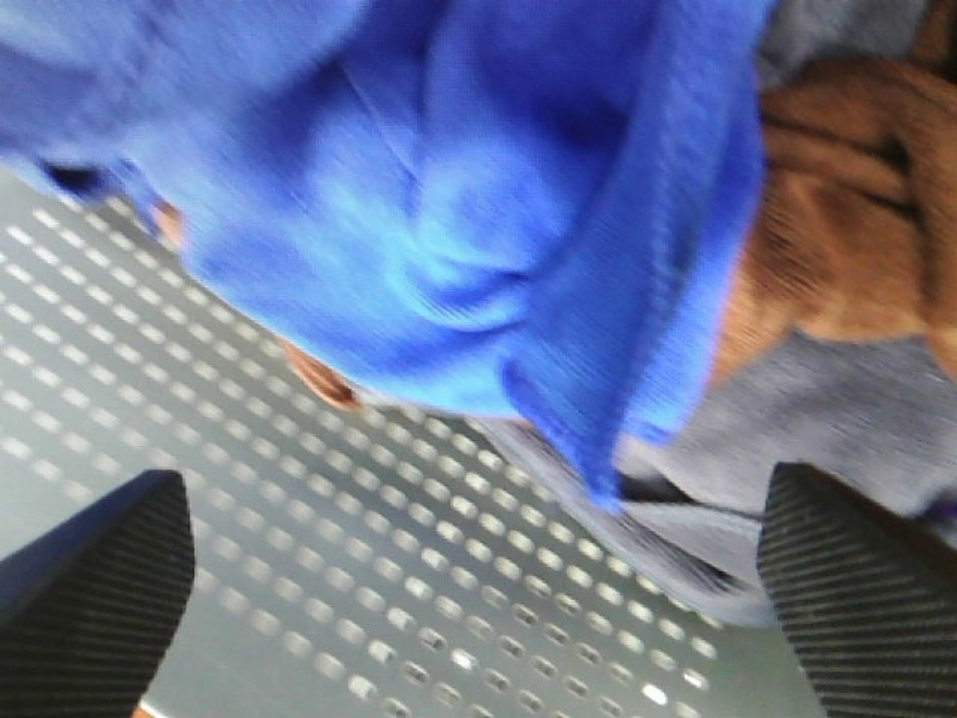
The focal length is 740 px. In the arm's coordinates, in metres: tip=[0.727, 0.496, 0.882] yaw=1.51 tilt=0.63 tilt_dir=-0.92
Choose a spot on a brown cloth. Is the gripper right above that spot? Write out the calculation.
Brown cloth: pixel (853, 193)
Where the gripper would land: (555, 393)
Offset right in the image ≈ 0.037 m
Offset up in the image ≈ 0.018 m
Image right, in the arm's axes = (cos(yaw), sin(yaw)) = (cos(1.51), sin(1.51)) = (0.061, 0.998)
Image up, in the arm's axes = (-sin(yaw), cos(yaw)) = (-0.998, 0.061)
Move = offset right * image right + offset up * image up = 0.037 * (0.061, 0.998) + 0.018 * (-0.998, 0.061) = (-0.016, 0.038) m
Target = tip + move = (0.727, 0.496) + (-0.016, 0.038) = (0.711, 0.534) m
Length of the move = sqrt((-0.016)^2 + 0.038^2) = 0.041 m
Lined up (within 0.02 m)? 0.041 >= 0.02, so no
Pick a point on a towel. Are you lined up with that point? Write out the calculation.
Towel: pixel (495, 210)
Where the gripper would land: (555, 393)
Offset right in the image ≈ -0.034 m
Offset up in the image ≈ 0.008 m
Image right, in the arm's axes = (cos(yaw), sin(yaw)) = (cos(1.51), sin(1.51)) = (0.061, 0.998)
Image up, in the arm's axes = (-sin(yaw), cos(yaw)) = (-0.998, 0.061)
Move = offset right * image right + offset up * image up = -0.034 * (0.061, 0.998) + 0.008 * (-0.998, 0.061) = (-0.010, -0.033) m
Target = tip + move = (0.727, 0.496) + (-0.010, -0.033) = (0.717, 0.463) m
Length of the move = sqrt((-0.010)^2 + (-0.033)^2) = 0.034 m
Lined up (within 0.02 m)? 0.034 >= 0.02, so no
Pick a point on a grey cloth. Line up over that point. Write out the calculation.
Grey cloth: pixel (838, 433)
Where the gripper would land: (555, 393)
Offset right in the image ≈ 0.055 m
Offset up in the image ≈ -0.034 m
Image right, in the arm's axes = (cos(yaw), sin(yaw)) = (cos(1.51), sin(1.51)) = (0.061, 0.998)
Image up, in the arm's axes = (-sin(yaw), cos(yaw)) = (-0.998, 0.061)
Move = offset right * image right + offset up * image up = 0.055 * (0.061, 0.998) + (-0.034) * (-0.998, 0.061) = (0.037, 0.053) m
Target = tip + move = (0.727, 0.496) + (0.037, 0.053) = (0.764, 0.549) m
Length of the move = sqrt(0.037^2 + 0.053^2) = 0.065 m
Lined up to begin with (within 0.02 m)? 0.065 >= 0.02, so no
